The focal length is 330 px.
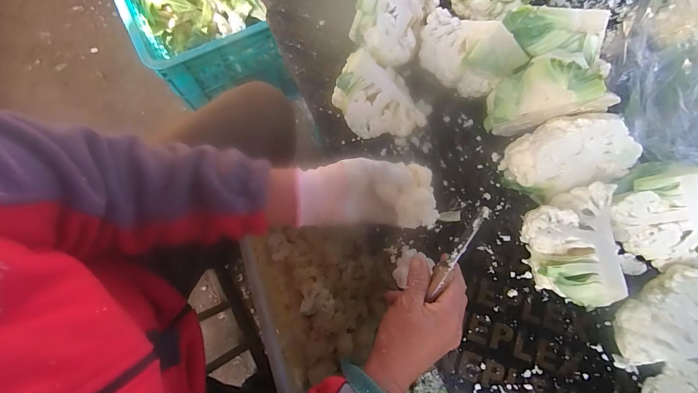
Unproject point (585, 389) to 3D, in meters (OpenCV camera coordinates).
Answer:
(0.293, 0.239, 0.406)

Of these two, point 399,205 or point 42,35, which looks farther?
point 42,35

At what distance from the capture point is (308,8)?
0.534 m

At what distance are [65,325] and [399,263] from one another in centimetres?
33.0

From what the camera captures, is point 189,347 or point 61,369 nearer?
point 61,369

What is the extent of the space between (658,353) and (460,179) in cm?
28.3

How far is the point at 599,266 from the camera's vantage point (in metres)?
0.349

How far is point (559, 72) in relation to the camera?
36.7 cm

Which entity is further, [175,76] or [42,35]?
[42,35]

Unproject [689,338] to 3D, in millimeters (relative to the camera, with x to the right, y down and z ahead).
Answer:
(366, 152, 352)

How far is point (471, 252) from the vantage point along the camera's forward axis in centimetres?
44.6

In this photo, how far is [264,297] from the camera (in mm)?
526

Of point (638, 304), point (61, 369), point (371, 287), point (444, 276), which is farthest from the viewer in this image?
point (371, 287)

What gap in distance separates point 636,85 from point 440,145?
260 mm

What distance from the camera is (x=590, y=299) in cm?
35.0

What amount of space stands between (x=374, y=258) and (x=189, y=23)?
2.224ft

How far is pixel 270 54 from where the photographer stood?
0.693m

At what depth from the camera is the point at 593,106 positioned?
15.03 inches

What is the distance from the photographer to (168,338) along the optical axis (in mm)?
314

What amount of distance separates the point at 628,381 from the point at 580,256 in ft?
0.627

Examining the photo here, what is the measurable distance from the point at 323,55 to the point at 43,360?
47.8 cm

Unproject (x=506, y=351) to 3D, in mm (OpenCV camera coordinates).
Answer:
(202, 198, 420)

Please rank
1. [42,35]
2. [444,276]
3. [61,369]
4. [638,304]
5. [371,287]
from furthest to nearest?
1. [42,35]
2. [371,287]
3. [638,304]
4. [444,276]
5. [61,369]
